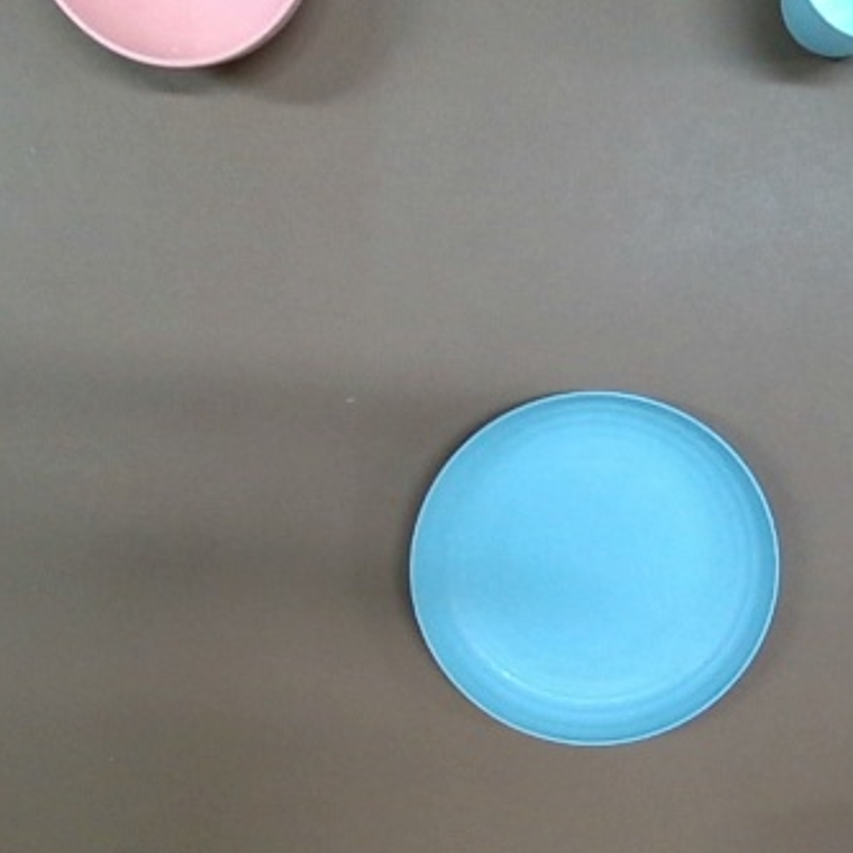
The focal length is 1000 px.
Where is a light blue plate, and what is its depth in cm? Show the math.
Pixel: (595, 534)
Edges: (411, 568), (777, 568)
Apparent size = 777 - 411 = 366 px
Actual size ≈ 20.1 cm
Depth = focal length · actual size / apparent size = 1000 · 20.1 / 366 = 54.9 cm
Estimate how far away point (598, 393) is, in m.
0.53
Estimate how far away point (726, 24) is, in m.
0.50
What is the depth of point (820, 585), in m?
0.56
